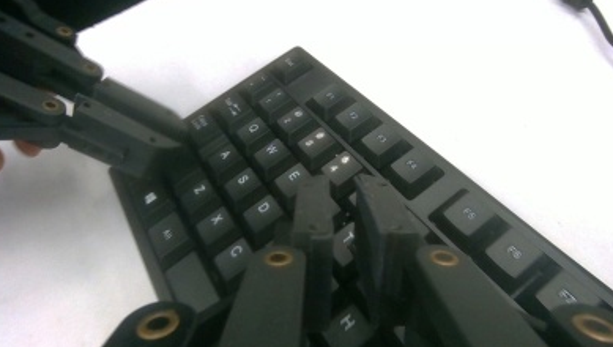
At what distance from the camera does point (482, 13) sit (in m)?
0.218

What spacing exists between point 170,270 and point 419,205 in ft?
0.339

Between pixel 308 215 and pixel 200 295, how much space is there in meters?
0.071

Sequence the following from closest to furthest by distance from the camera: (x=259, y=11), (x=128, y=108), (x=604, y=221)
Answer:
1. (x=604, y=221)
2. (x=128, y=108)
3. (x=259, y=11)

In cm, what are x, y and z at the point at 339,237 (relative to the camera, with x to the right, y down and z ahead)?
(1.1, 2.1, 11.2)

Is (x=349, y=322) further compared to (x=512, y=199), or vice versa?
(x=512, y=199)

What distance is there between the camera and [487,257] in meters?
0.114

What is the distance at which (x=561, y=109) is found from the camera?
0.167 metres

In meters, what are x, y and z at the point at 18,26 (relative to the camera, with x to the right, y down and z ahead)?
(-0.119, -0.061, 0.144)

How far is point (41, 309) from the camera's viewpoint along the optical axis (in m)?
0.161

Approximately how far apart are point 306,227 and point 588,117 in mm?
165

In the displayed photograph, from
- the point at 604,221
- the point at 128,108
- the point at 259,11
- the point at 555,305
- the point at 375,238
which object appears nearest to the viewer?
the point at 375,238

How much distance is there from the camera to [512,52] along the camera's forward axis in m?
0.194

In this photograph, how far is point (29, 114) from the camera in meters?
0.127

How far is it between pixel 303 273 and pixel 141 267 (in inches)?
5.09

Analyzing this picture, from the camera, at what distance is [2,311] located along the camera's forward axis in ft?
0.540

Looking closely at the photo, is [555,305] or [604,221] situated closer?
[555,305]

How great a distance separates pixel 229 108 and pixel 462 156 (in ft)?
0.395

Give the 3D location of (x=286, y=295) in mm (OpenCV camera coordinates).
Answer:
(-3, 21, 58)

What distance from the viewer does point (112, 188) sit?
0.194 metres

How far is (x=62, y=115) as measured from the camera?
134 mm

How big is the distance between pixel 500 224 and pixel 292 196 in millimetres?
79

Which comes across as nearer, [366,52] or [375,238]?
[375,238]
